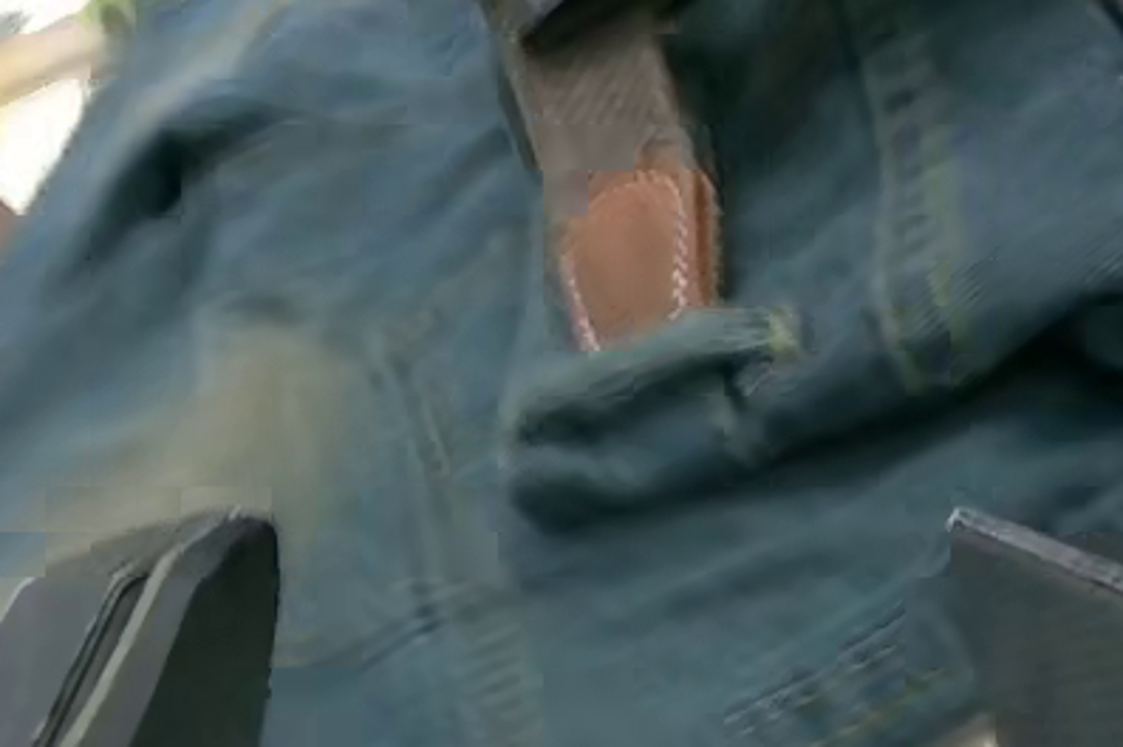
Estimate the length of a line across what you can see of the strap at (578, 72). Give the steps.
Physical size ~ 3.3 cm
Endpoints: (514, 96), (658, 43)
Size in pixels = sqrt((658 - 514)**2 + (96 - 43)**2) = 153 px
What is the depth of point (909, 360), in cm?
16.1
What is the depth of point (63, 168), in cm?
46.7
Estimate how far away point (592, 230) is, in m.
0.22
